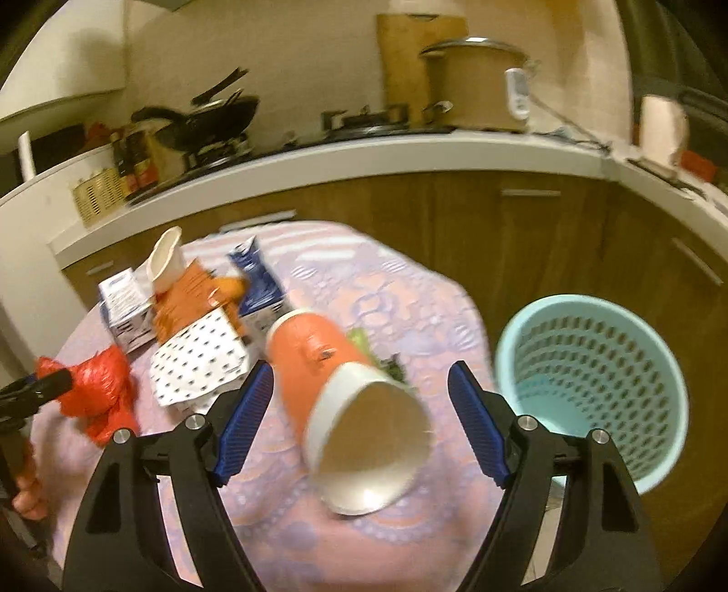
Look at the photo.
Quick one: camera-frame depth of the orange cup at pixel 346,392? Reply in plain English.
The orange cup at pixel 346,392 has a depth from the camera of 0.088 m.

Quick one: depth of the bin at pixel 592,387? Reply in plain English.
The bin at pixel 592,387 has a depth from the camera of 0.312 m.

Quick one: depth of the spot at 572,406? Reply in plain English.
The spot at 572,406 has a depth from the camera of 0.348 m.

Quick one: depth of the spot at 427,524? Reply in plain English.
The spot at 427,524 has a depth from the camera of 0.112 m.

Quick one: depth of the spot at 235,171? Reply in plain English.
The spot at 235,171 has a depth from the camera of 0.379 m.

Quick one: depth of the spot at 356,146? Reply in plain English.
The spot at 356,146 has a depth from the camera of 0.372 m.

